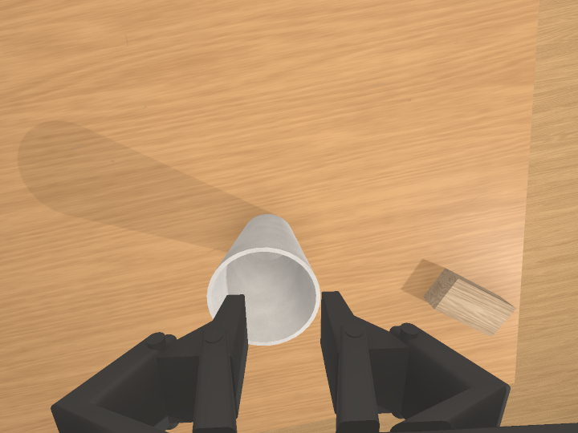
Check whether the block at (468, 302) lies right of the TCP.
yes
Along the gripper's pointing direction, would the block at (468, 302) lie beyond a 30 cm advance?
no
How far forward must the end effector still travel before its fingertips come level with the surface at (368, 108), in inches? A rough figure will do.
The surface at (368, 108): 8 in.
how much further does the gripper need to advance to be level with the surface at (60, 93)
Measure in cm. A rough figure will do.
Estimated 19 cm.
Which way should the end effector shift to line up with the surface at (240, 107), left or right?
Left, as far as I can tell.
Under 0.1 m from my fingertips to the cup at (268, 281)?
no
